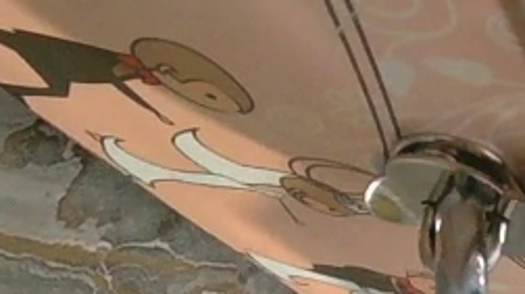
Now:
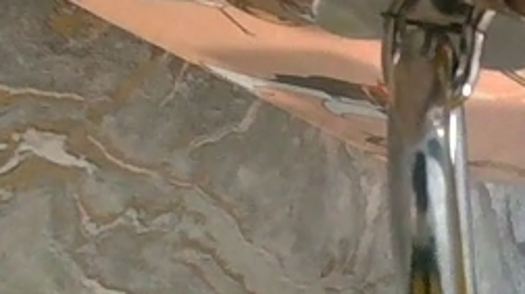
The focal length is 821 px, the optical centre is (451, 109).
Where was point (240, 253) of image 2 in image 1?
out of view
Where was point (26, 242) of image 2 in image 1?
out of view
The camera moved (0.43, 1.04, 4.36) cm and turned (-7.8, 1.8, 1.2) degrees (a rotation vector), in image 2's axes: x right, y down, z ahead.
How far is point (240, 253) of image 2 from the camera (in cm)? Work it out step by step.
Same point in image 1: out of view, so can't triangulate
Depth ≈ 13.7 cm
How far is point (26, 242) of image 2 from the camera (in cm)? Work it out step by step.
Same point in image 1: out of view, so can't triangulate
Depth ≈ 9.8 cm
